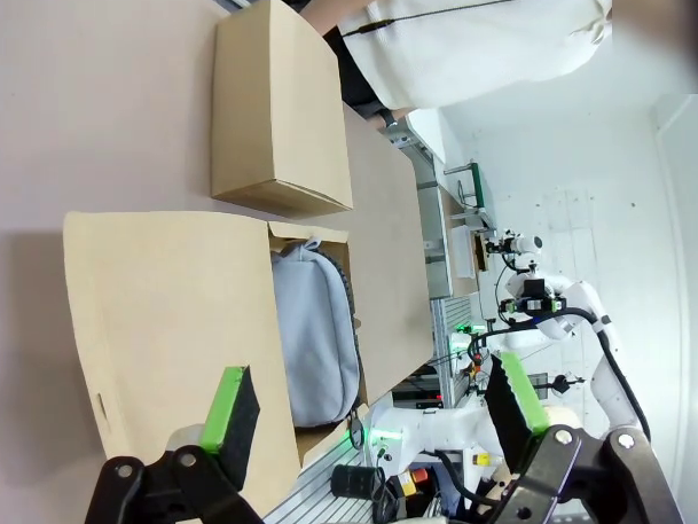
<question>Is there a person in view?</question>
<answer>Yes, part of a person is visible at the top of the photo.</answer>
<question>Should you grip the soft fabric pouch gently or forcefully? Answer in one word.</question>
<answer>Gently</answer>
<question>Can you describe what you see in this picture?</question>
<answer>A gripper with green-tipped fingers is near an open cardboard box holding a grey-blue fabric pouch, with a closed box, a person in a light top and white robot arms also in view.</answer>
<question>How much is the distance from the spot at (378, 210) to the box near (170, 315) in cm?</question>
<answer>Approximately 68 centimetres.</answer>
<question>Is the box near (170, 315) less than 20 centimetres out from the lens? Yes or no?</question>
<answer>No.</answer>
